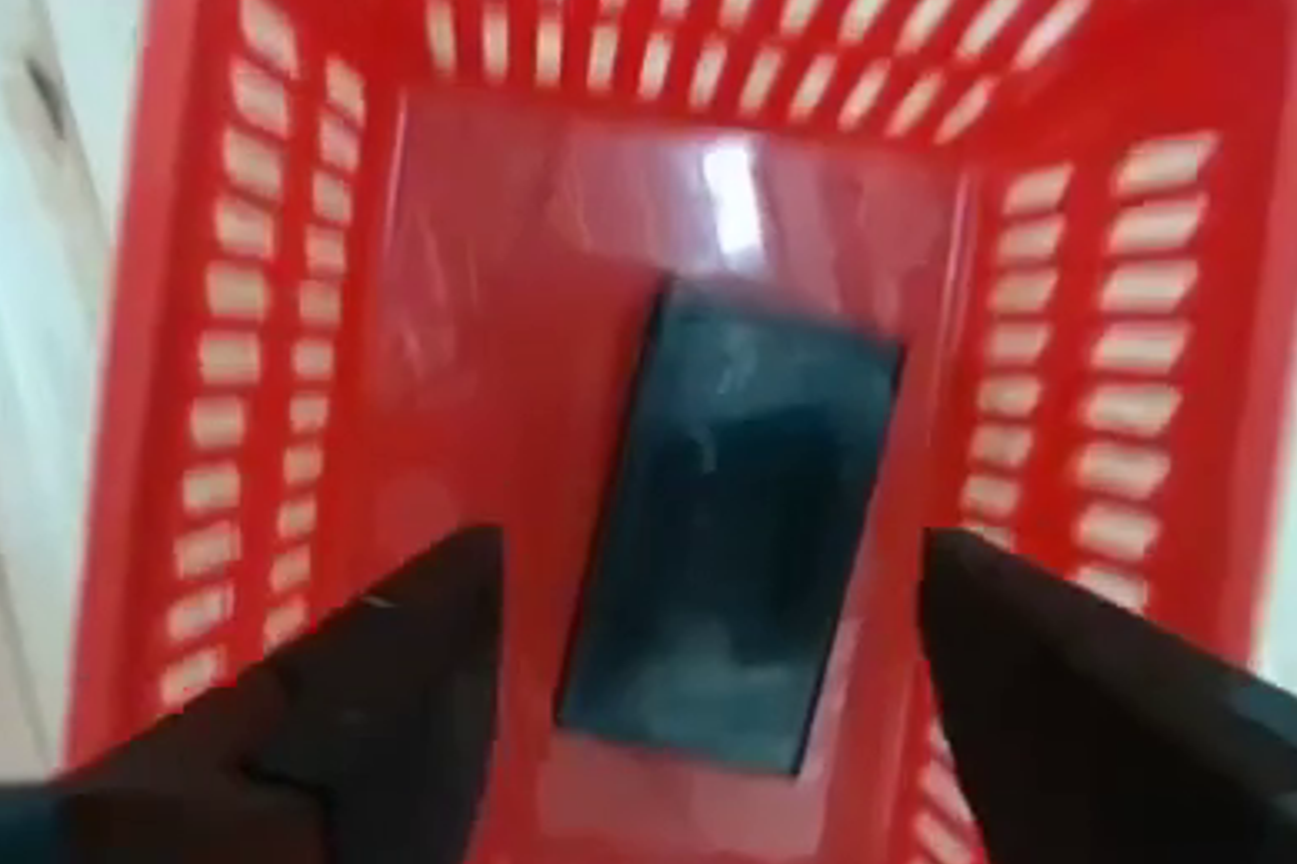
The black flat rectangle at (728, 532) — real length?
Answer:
approx. 2.4 inches
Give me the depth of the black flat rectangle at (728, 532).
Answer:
approx. 5.7 inches
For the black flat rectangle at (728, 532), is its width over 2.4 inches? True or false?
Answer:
false
